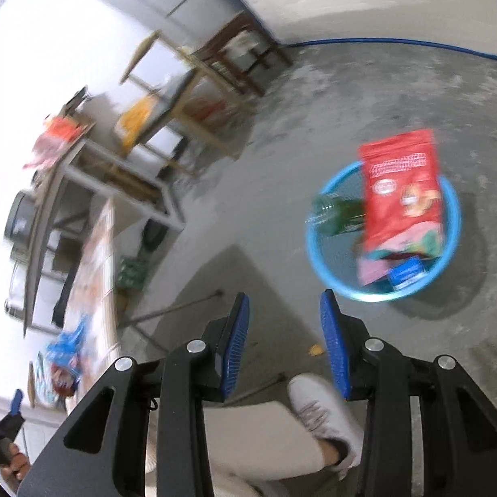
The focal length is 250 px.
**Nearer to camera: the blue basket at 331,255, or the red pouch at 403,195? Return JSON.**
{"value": "red pouch"}

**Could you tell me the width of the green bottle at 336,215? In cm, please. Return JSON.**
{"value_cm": 5.9}

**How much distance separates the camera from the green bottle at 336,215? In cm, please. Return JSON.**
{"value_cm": 37.1}

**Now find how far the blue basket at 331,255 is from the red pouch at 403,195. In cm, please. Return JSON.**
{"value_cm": 15.5}

